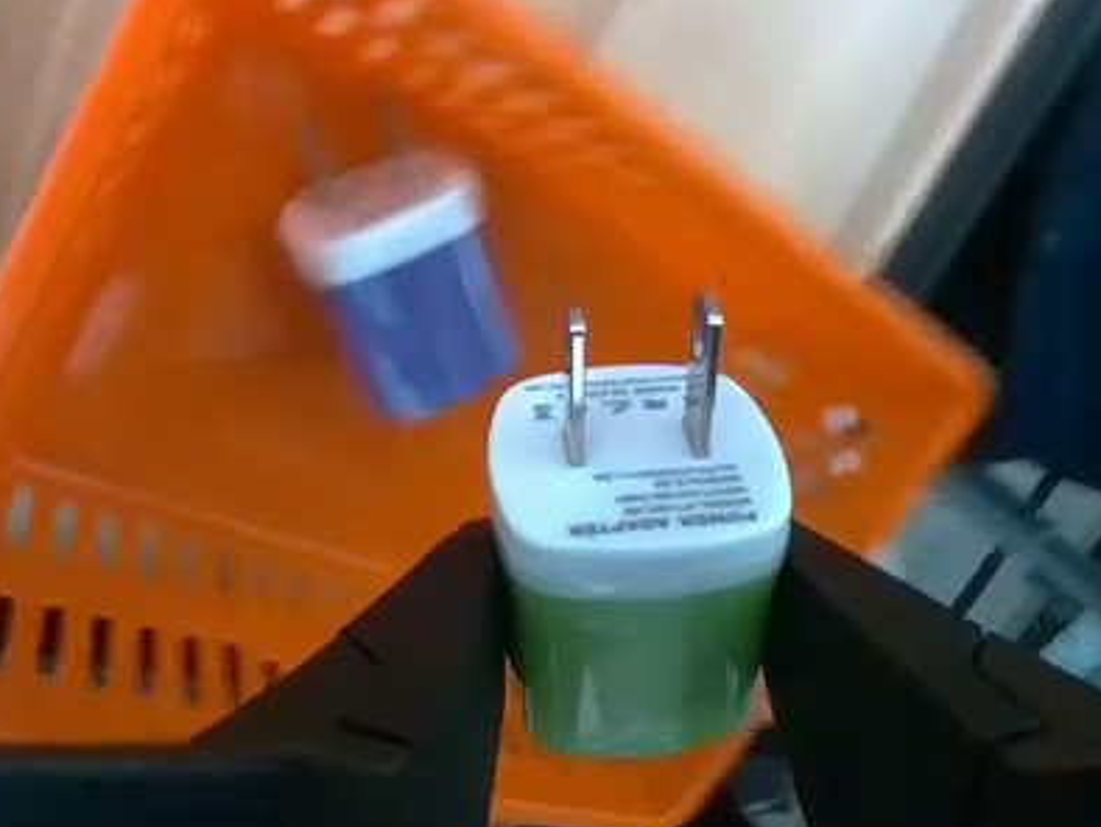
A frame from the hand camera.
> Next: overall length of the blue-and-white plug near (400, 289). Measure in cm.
Approximately 3.9 centimetres
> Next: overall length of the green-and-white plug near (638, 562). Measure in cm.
Approximately 4.1 centimetres
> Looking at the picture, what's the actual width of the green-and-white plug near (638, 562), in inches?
Approximately 1.1 inches
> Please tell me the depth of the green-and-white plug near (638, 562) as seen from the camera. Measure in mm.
Approximately 81 millimetres
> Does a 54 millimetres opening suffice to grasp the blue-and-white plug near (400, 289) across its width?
Yes
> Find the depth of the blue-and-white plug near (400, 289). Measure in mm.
Approximately 133 millimetres
